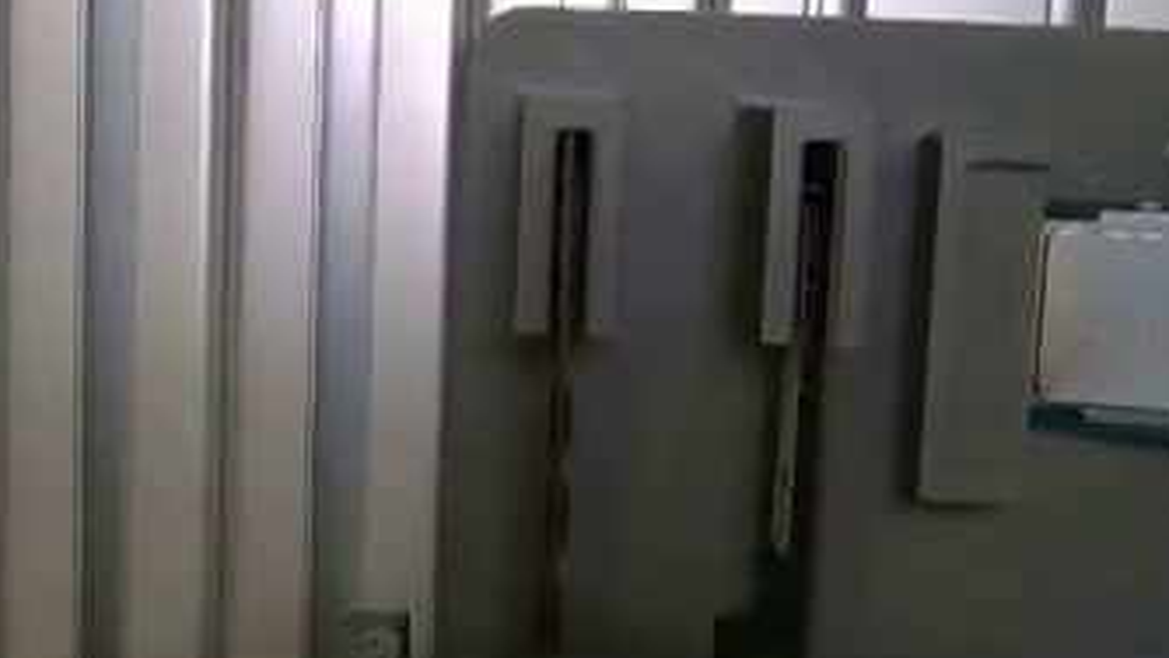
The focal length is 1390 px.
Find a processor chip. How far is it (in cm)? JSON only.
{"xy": [1149, 295], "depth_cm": 21.3}
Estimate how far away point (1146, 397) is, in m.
0.21
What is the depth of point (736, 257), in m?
0.22
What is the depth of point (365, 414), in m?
0.23
